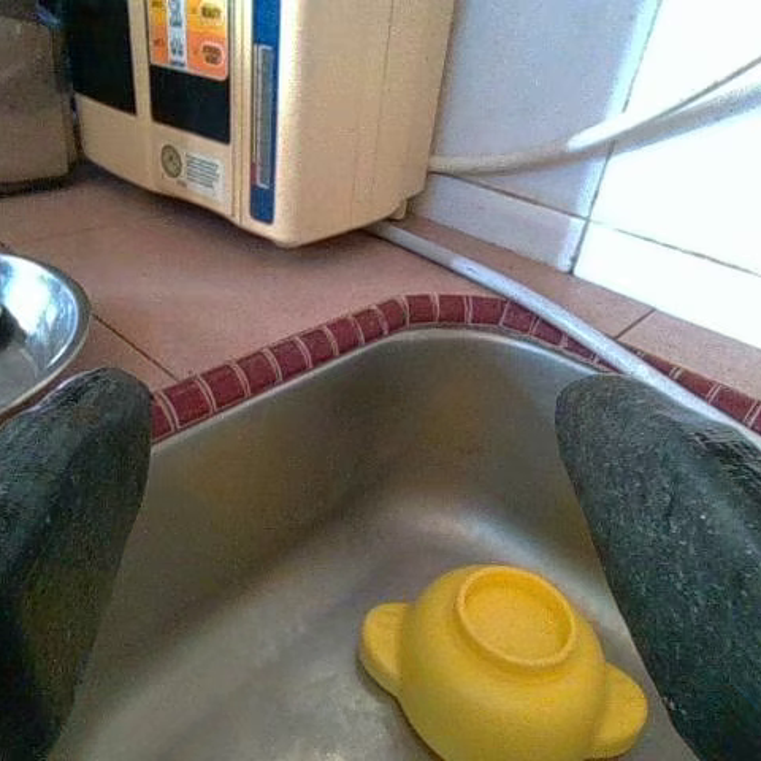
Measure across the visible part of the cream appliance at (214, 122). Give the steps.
True span: about 23.9 cm
Edges: (80, 122), (432, 122)
Span in pixels = 432 - 80 = 352 px
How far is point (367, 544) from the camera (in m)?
0.39
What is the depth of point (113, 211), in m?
0.43
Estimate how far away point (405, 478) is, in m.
0.39
